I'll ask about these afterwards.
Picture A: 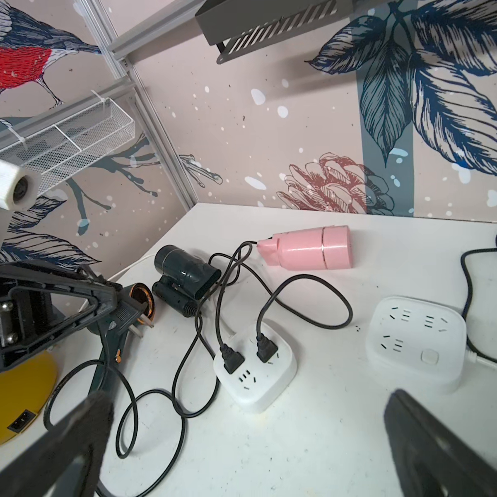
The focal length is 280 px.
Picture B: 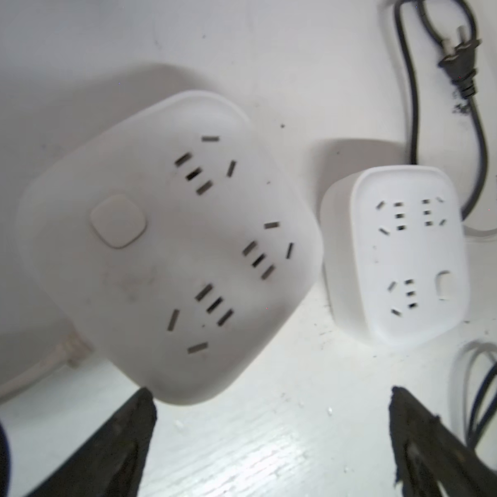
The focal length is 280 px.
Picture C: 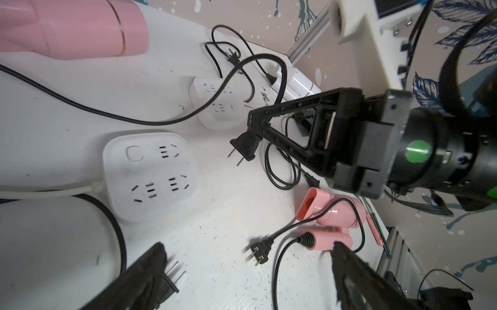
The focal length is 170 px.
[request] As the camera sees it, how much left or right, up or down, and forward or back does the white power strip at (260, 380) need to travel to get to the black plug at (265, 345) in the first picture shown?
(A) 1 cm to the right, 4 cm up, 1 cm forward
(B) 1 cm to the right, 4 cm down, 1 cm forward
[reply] A
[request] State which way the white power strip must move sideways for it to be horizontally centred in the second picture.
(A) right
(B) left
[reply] B
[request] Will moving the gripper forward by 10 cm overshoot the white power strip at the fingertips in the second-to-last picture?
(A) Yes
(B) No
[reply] A
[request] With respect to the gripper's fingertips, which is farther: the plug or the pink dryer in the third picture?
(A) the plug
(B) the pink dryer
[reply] B
